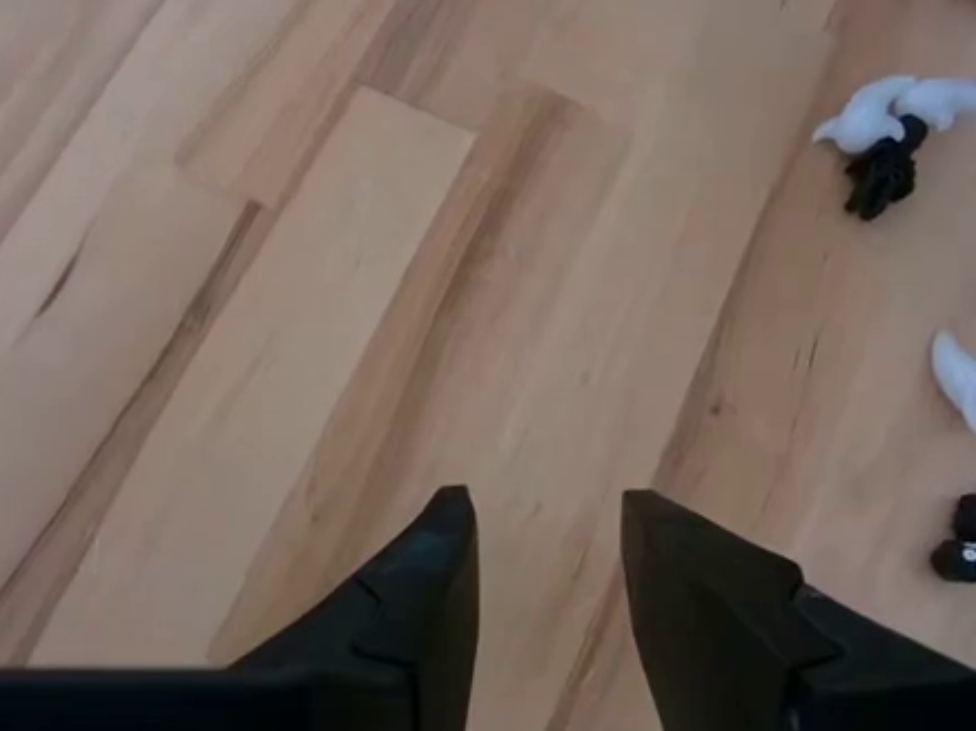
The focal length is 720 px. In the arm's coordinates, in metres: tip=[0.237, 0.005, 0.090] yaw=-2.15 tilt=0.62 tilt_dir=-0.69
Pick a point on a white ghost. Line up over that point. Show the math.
White ghost: pixel (863, 125)
Where the gripper would land: (509, 563)
Error right in the picture ≈ 0.113 m
Error up in the picture ≈ 0.136 m
Picture right, in the arm's axes = (cos(yaw), sin(yaw)) = (cos(-2.15), sin(-2.15)) = (-0.547, -0.837)
Picture up, in the arm's axes = (-sin(yaw), cos(yaw)) = (0.837, -0.547)
Move = error right * picture right + error up * picture up = 0.113 * (-0.547, -0.837) + 0.136 * (0.837, -0.547) = (0.052, -0.169) m
New position = tip + move = (0.237, 0.005) + (0.052, -0.169) = (0.289, -0.164) m
Length of the move = sqrt(0.052^2 + (-0.169)^2) = 0.177 m
Lined up to begin with (within 0.02 m)? 0.177 >= 0.02, so no
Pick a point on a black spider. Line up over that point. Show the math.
Black spider: pixel (883, 166)
Where the gripper would land: (509, 563)
Error right in the picture ≈ 0.117 m
Error up in the picture ≈ 0.122 m
Picture right, in the arm's axes = (cos(yaw), sin(yaw)) = (cos(-2.15), sin(-2.15)) = (-0.547, -0.837)
Picture up, in the arm's axes = (-sin(yaw), cos(yaw)) = (0.837, -0.547)
Move = error right * picture right + error up * picture up = 0.117 * (-0.547, -0.837) + 0.122 * (0.837, -0.547) = (0.038, -0.165) m
New position = tip + move = (0.237, 0.005) + (0.038, -0.165) = (0.275, -0.160) m
Length of the move = sqrt(0.038^2 + (-0.165)^2) = 0.169 m
Lined up to begin with (within 0.02 m)? 0.169 >= 0.02, so no
